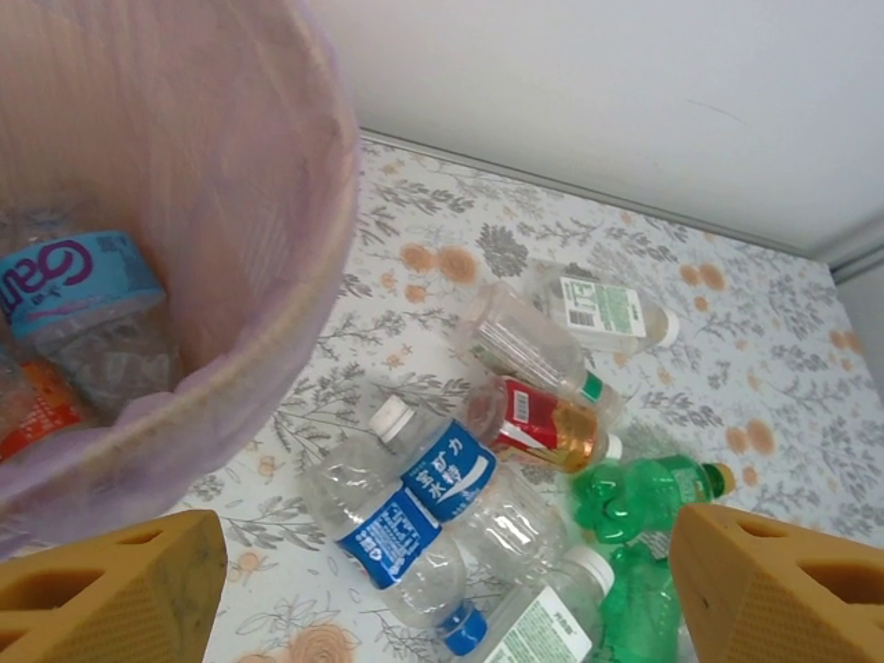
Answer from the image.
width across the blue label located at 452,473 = 0.06 m
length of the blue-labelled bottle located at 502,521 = 0.17 m
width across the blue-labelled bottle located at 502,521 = 0.06 m
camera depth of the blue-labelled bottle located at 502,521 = 0.37 m
